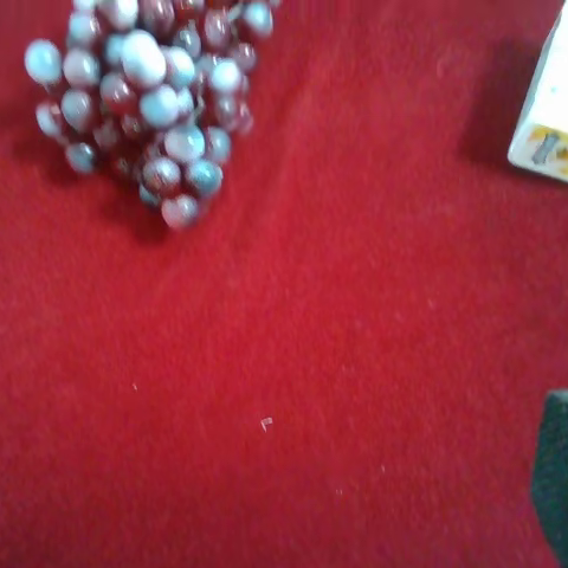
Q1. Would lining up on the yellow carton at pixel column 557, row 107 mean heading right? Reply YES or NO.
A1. YES

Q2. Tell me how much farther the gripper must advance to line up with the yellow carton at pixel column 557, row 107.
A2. 9.7 inches more.

